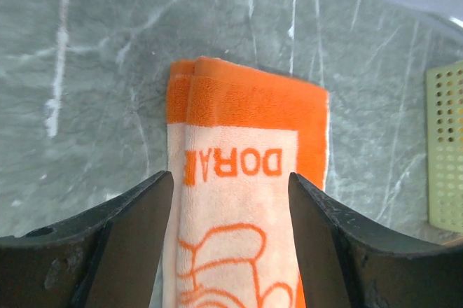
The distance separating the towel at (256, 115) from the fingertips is 144 millimetres.
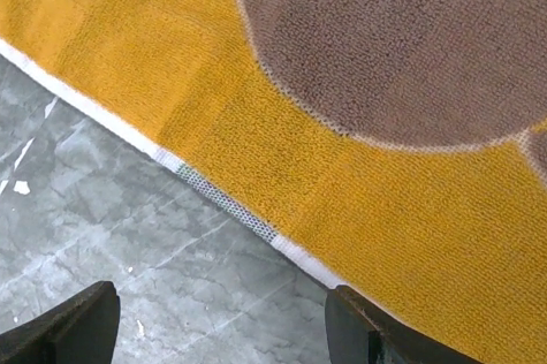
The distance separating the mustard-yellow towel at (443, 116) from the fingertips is 98 millimetres.
